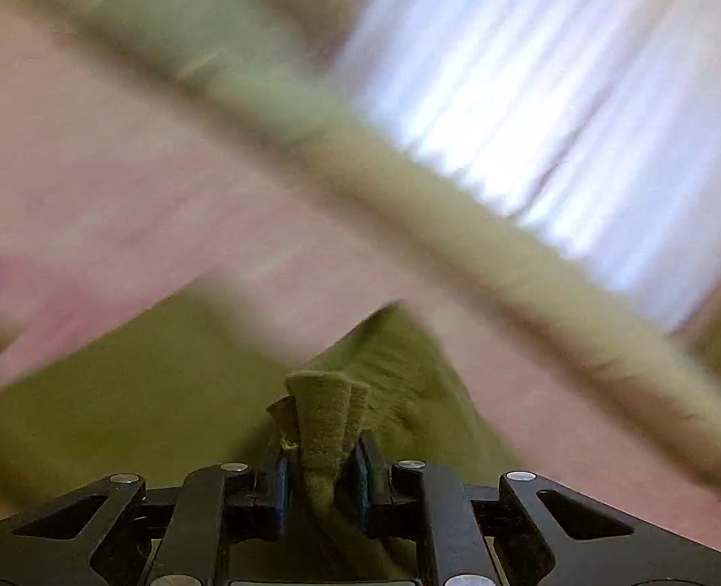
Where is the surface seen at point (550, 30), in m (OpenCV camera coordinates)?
(0.486, -0.665, 1.067)

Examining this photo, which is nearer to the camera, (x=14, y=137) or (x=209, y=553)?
(x=209, y=553)

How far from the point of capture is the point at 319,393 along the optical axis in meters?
0.118

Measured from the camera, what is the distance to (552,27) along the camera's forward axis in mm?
1062

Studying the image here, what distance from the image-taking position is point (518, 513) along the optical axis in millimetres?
76

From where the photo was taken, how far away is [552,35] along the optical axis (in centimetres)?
107.2

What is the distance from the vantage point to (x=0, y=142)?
1.159 ft

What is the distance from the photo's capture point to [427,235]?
738mm

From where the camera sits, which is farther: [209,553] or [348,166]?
[348,166]

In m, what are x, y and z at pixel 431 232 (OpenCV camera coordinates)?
(0.108, -0.091, 0.741)

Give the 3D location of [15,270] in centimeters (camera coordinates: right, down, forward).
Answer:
(-19.1, -1.5, 22.8)

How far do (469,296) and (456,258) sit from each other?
59 mm

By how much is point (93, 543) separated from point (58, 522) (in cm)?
1.4

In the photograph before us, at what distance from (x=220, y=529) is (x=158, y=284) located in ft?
0.886

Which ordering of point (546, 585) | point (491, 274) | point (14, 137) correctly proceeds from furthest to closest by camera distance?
point (491, 274)
point (14, 137)
point (546, 585)

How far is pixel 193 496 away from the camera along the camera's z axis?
7.8 cm

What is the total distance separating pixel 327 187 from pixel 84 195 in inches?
18.71

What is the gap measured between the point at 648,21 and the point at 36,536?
1418 mm

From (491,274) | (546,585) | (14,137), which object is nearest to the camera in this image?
(546,585)

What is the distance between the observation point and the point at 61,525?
66 mm

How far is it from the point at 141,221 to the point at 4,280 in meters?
0.170

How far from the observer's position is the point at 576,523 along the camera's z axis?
7.4 centimetres
